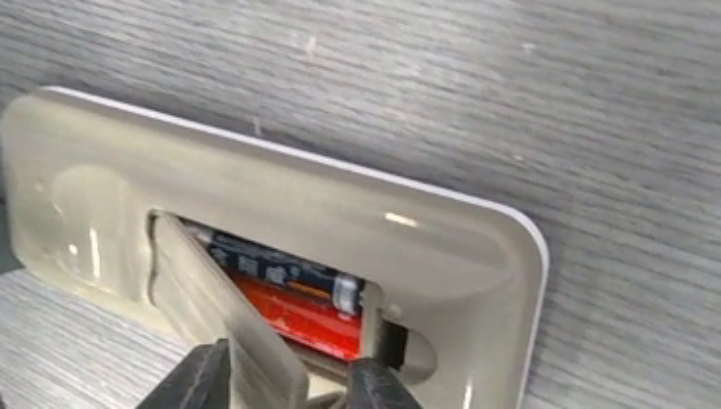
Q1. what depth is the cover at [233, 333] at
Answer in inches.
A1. About 6.0 inches from the camera.

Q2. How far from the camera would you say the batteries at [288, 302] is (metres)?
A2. Looks like 0.162 metres.

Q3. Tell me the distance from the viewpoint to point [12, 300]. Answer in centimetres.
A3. It's 24.8 centimetres away.

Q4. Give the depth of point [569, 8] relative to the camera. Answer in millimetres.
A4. Depth: 141 millimetres.

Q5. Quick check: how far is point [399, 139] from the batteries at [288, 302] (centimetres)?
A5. About 3.8 centimetres.

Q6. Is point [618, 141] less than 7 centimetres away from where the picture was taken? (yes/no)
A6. no

